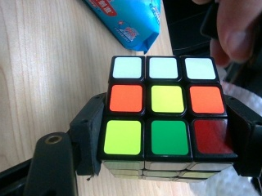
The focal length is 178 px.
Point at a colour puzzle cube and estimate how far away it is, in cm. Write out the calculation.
Position in the image: (167, 108)
Opposite edges: (102, 119), (227, 119)
Apparent span = 227 - 102 = 125 px
True span ~ 5.8 cm
Depth = focal length * true span / apparent span = 178 * 5.8 / 125 = 8.3 cm
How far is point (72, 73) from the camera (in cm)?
17.8
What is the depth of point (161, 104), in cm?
8.6
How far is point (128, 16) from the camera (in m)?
0.229
